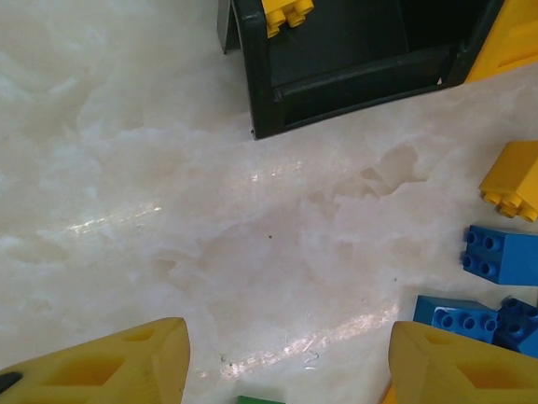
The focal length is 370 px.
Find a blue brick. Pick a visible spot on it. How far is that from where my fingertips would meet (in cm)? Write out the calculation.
Where the fingertips would meet: pixel (289, 338), depth ≈ 9.4 cm
Blue brick: pixel (507, 257), depth ≈ 22.0 cm
Ahead = object depth - fingertip depth = 22.0 - 9.4 = 12.6 cm
Right of the fingertips ≈ 13.3 cm
Down from the fingertips ≈ -0.2 cm
Distance = √(ahead² + right² + down²) = √(12.6² + 13.3² + (-0.2)²) = 18.3 cm
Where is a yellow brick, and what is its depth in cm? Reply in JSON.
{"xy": [531, 175], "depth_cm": 21.7}
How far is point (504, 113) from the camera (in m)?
0.244
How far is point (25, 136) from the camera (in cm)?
18.7
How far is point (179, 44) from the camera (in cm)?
19.8
